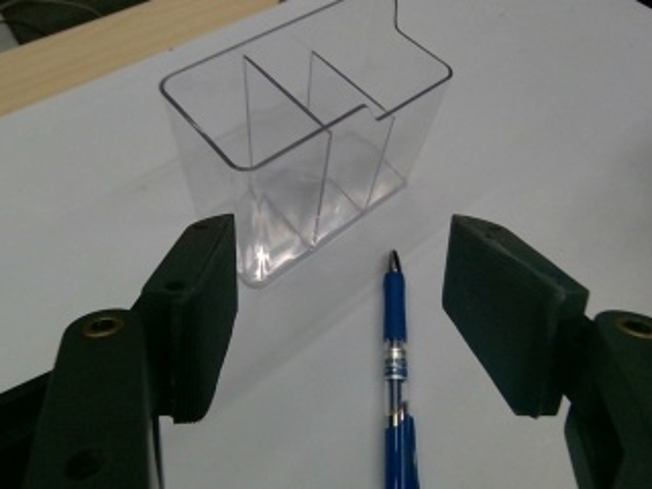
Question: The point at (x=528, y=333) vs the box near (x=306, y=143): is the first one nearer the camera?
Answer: Yes.

